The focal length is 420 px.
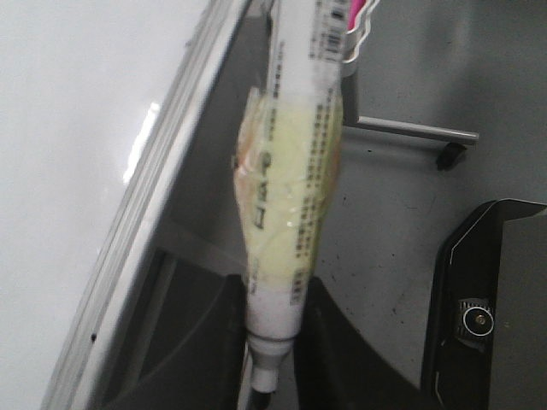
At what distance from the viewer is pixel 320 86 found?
95 mm

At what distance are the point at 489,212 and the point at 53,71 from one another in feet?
2.954

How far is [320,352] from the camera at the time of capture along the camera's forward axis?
0.080 m

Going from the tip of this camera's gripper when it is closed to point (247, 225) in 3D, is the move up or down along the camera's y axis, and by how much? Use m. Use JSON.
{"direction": "up", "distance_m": 0.024}

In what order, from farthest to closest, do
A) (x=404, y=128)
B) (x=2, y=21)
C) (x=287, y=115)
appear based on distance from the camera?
(x=404, y=128) → (x=2, y=21) → (x=287, y=115)

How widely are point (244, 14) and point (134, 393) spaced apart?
21.4cm

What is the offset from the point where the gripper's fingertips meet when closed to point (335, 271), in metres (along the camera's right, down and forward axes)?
(0.137, 0.152, 0.824)

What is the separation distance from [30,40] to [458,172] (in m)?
0.952

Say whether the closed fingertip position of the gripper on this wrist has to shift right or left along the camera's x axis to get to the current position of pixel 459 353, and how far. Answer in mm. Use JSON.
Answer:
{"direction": "right", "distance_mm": 357}

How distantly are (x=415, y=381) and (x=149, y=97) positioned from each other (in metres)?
0.883

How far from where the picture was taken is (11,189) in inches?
7.08

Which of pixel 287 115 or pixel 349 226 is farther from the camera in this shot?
pixel 349 226

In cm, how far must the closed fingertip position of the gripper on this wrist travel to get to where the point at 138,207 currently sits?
11.1

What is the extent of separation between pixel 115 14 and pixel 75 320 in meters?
0.145

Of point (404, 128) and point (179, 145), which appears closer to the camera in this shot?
point (179, 145)

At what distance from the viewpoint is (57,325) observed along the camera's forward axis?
184 mm

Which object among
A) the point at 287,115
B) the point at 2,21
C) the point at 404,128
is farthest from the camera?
the point at 404,128

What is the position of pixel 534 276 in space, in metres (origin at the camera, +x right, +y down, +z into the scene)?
(0.418, 0.142, 0.683)

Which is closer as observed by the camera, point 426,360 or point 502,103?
point 426,360

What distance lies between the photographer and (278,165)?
3.84 inches

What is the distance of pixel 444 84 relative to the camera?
0.995 meters

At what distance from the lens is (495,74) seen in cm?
99.6

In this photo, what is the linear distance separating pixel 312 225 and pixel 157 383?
0.162 ft

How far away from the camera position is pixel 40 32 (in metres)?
0.190

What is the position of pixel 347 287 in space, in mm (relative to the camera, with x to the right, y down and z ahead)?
(163, 220, 936)

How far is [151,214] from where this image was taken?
0.204 meters

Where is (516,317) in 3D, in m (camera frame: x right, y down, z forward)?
(0.401, 0.213, 0.703)
